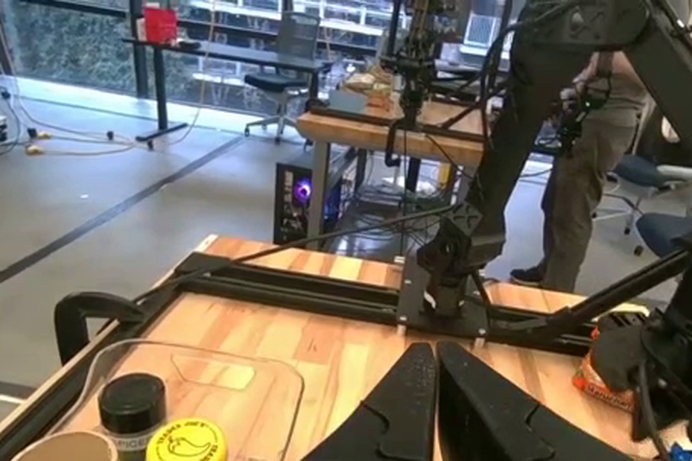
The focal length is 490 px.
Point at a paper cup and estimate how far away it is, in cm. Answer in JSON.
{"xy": [72, 451], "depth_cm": 30.2}
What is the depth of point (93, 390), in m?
0.49
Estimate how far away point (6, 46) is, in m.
4.40
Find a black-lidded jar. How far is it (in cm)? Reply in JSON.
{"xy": [133, 396], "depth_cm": 35.3}
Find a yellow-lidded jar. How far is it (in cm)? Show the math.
Position in the image: (186, 443)
Edge pixels: (149, 441), (224, 441)
Span in the image = 224 - 149 = 75 px
Real span: about 4.6 cm
Depth = focal length * real span / span in the image = 490 * 4.6 / 75 = 30.1 cm
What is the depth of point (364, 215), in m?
2.73
